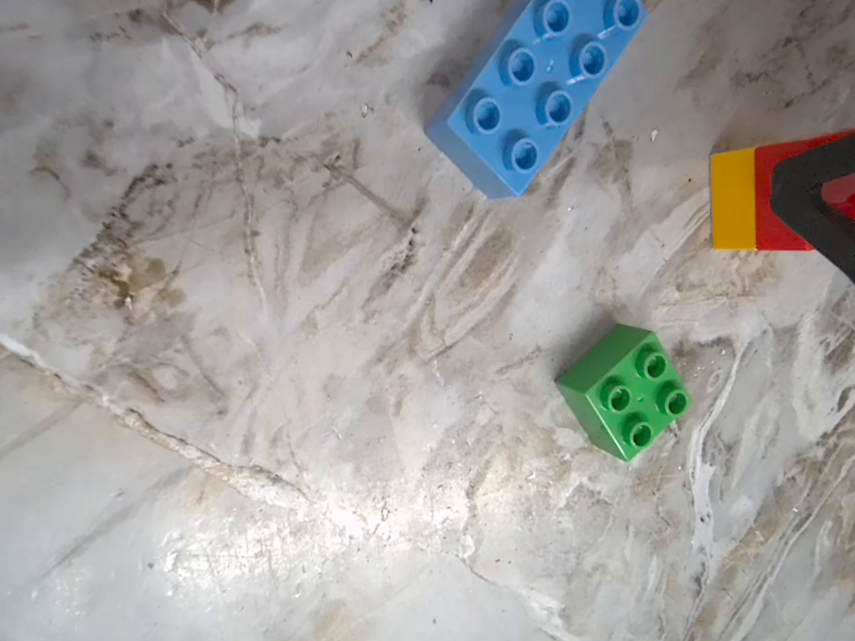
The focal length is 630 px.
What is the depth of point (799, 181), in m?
0.188
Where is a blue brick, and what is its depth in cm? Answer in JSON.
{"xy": [549, 58], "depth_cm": 18.6}
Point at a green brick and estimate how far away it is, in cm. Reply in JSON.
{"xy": [625, 392], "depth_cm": 21.4}
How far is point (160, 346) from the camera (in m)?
0.197
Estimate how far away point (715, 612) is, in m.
0.273
